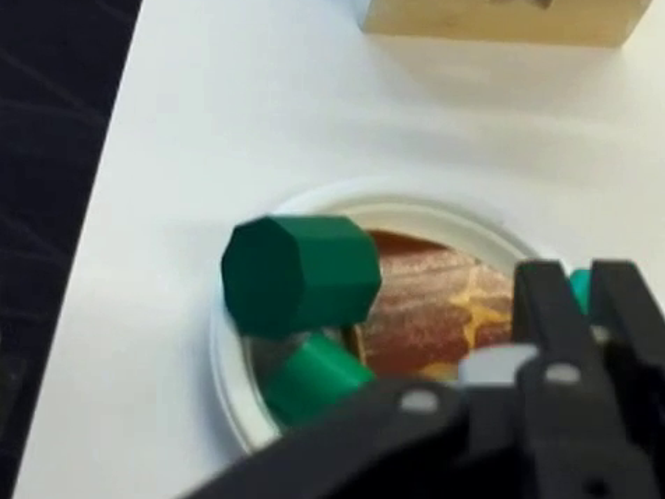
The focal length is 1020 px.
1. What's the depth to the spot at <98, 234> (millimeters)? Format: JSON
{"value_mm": 386}
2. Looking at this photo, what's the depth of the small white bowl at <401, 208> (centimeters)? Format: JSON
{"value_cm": 40.9}
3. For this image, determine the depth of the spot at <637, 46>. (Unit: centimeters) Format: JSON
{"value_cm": 52.3}
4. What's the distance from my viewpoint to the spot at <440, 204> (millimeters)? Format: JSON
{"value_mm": 413}
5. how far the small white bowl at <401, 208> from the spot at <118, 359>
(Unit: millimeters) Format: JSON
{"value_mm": 125}
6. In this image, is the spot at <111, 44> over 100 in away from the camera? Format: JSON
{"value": false}
